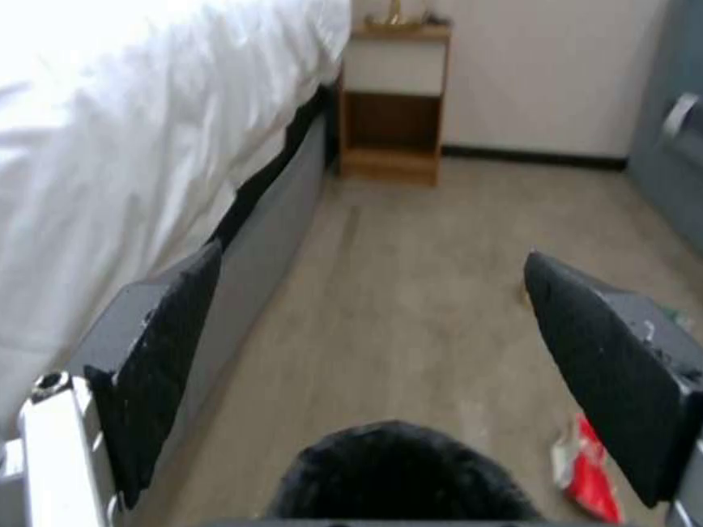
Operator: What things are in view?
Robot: Bed, nightstand, gripper fingers, red and white item, floor, wall
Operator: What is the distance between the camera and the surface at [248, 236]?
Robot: 87.4 cm
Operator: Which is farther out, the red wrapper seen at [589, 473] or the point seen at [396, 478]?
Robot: The red wrapper
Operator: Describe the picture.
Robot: A gripper with dark pads is in a bedroom, with a white-covered bed on the left, a small wooden nightstand at the back and a red and white item on the beige floor.
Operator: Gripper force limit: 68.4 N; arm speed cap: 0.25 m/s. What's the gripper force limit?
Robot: 68.4 N
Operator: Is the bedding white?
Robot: Yes, it's white.
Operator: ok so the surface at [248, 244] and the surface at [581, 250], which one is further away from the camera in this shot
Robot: The surface at [581, 250]
